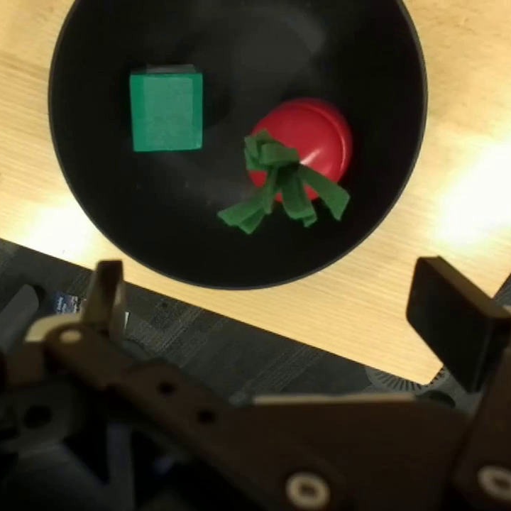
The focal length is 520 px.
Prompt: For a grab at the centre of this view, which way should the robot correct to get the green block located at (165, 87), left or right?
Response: Left.

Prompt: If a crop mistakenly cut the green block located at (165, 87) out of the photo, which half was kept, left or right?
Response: Right.

